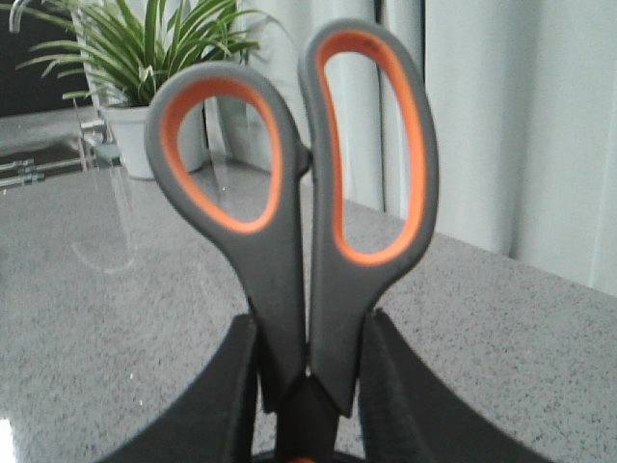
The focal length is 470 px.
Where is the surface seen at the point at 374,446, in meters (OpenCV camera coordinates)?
(0.012, 0.044, 0.094)

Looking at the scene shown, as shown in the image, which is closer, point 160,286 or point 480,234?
point 160,286

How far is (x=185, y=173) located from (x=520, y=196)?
0.442m

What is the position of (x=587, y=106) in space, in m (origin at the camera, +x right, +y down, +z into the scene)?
(0.239, -0.100, 0.414)

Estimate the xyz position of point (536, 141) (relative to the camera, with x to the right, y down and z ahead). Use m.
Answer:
(0.221, -0.079, 0.468)

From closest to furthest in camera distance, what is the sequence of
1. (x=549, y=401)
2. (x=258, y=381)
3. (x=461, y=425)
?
(x=461, y=425)
(x=258, y=381)
(x=549, y=401)

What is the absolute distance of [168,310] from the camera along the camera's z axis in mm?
433

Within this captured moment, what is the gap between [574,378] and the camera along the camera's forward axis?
31.6 centimetres

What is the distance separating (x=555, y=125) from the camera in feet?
1.467

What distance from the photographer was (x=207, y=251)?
0.553m

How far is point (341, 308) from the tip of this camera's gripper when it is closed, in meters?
0.012

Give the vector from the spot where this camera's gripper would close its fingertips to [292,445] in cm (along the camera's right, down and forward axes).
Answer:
(-0.5, 2.3, 0.0)

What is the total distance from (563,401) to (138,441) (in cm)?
30.4

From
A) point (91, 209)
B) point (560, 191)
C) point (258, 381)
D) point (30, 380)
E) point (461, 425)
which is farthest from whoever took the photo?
point (91, 209)

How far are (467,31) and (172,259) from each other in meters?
0.388

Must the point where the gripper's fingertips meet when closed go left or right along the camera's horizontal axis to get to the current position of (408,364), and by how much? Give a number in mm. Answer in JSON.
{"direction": "right", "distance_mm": 17}

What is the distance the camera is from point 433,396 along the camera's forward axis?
77 mm

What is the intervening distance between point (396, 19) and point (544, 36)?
5.99 inches

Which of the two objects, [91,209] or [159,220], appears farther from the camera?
[91,209]

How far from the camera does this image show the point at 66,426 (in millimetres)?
304

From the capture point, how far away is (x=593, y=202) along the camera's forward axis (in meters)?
0.419

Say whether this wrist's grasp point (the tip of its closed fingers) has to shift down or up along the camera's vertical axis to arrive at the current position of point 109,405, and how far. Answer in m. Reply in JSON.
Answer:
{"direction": "down", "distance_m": 0.092}

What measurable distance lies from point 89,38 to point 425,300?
27.42 inches

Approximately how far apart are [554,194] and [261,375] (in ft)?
1.432

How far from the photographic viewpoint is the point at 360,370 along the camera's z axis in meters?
0.105

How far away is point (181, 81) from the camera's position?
12.6 cm
